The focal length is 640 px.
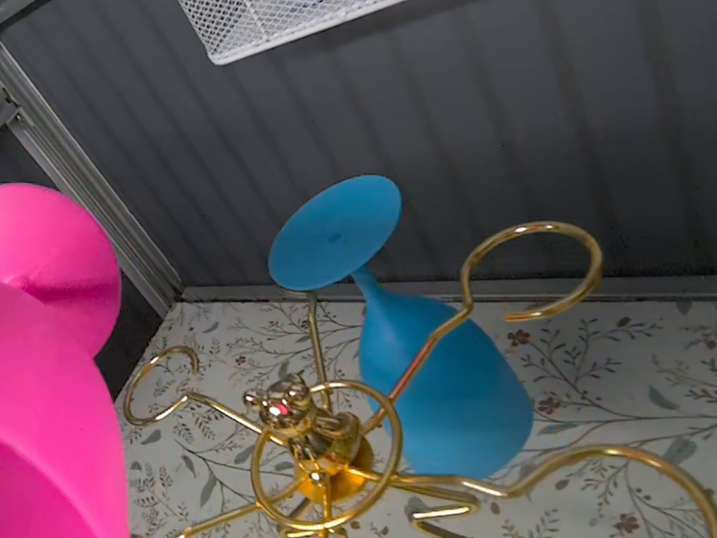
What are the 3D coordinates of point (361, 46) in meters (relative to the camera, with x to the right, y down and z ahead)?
(-0.004, -0.182, 0.598)

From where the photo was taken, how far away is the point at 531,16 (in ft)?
1.78

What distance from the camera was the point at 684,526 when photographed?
51.0 centimetres

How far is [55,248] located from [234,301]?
0.69m

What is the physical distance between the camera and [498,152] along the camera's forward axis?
0.64 meters

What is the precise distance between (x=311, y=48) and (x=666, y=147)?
0.29 meters

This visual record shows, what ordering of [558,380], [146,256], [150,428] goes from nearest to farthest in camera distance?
1. [558,380]
2. [150,428]
3. [146,256]

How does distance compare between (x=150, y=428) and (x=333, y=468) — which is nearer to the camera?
(x=333, y=468)

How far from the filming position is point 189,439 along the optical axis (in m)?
0.75

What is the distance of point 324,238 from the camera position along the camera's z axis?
0.35 meters

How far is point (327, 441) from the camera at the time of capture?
0.875 feet

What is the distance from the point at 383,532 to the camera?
57.8 centimetres

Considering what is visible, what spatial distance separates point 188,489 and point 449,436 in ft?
1.32

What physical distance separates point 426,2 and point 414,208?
217 millimetres

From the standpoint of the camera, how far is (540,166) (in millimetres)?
637

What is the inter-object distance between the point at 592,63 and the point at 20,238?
465mm

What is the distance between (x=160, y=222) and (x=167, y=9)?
0.34 metres

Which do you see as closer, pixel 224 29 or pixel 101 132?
pixel 224 29

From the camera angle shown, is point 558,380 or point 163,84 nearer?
point 558,380

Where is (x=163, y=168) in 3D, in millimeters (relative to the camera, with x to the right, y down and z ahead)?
(-253, -124, 808)

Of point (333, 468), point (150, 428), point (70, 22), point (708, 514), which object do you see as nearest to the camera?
point (333, 468)

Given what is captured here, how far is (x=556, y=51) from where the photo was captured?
0.56m

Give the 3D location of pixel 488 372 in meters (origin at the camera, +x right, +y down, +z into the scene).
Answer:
(0.065, 0.054, 0.398)
